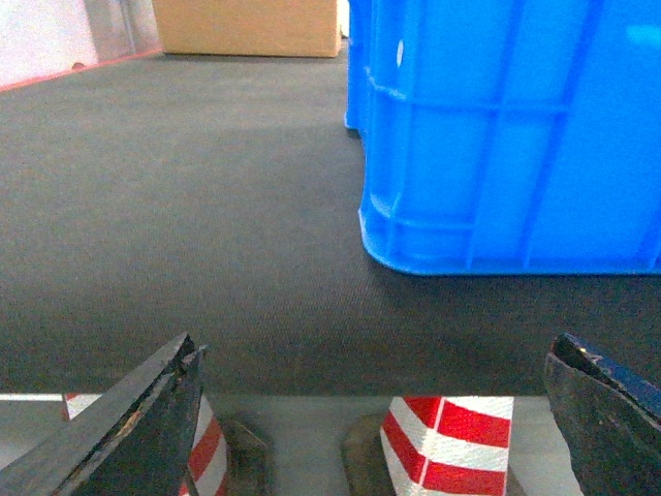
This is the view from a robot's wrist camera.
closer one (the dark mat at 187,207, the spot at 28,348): the spot at 28,348
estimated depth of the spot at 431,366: 20.0 centimeters
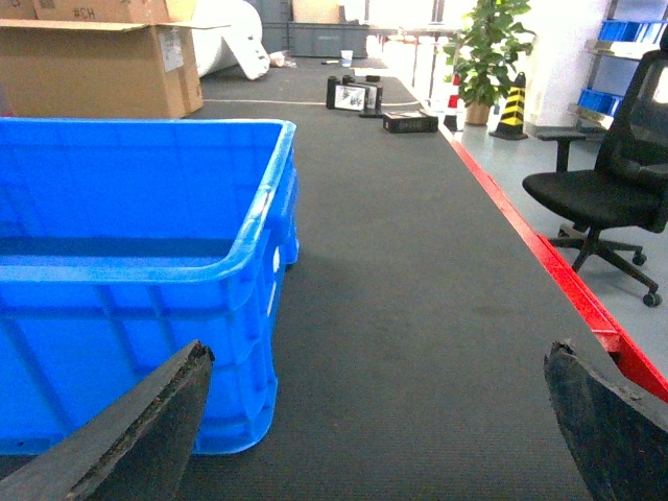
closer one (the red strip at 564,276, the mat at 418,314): the mat
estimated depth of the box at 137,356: 25.9 centimeters
